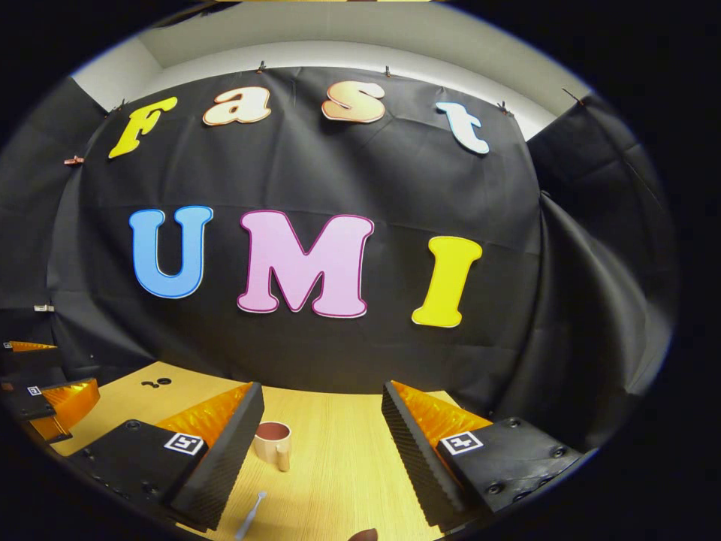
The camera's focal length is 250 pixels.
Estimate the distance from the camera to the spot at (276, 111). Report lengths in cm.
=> 57
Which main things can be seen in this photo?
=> Gripper jaws, a mug, a table, a thin pale utensil, colourful letters, black cloth
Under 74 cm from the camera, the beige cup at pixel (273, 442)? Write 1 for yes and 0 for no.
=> 1
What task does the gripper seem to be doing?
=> Reaching toward tabletop items
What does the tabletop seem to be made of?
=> It seems to be made of light-coloured wood or a wood-look laminate.
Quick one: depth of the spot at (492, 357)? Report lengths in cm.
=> 73
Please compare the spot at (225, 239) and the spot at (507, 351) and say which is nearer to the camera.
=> spot at (225, 239)
